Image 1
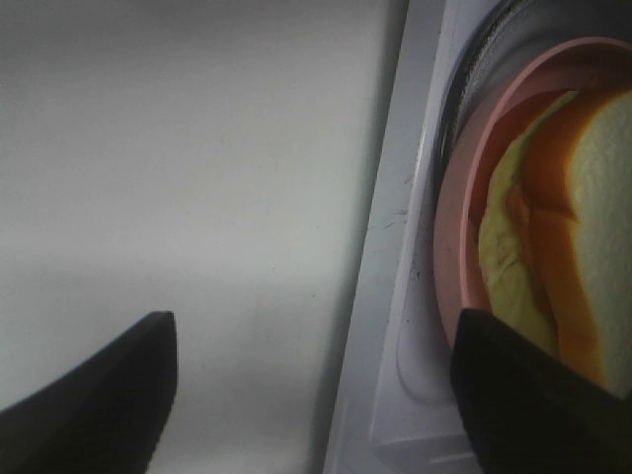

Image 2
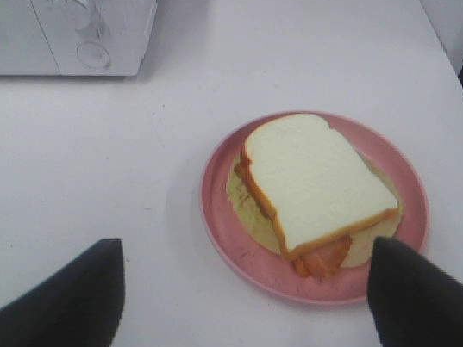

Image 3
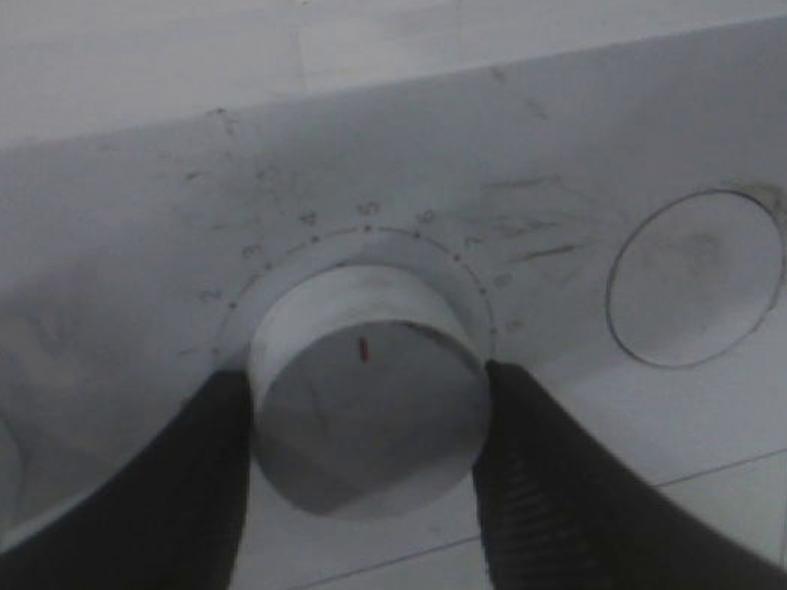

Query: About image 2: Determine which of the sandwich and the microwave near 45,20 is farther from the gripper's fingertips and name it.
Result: the microwave
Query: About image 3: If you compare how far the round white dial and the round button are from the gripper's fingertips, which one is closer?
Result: the round white dial
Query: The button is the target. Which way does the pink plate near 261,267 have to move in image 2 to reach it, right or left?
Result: left
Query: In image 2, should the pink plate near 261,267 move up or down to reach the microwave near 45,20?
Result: up
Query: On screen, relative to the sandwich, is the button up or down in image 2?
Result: up
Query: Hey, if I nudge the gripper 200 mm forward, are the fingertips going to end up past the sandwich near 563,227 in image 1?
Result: yes
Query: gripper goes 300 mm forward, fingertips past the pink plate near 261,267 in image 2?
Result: yes
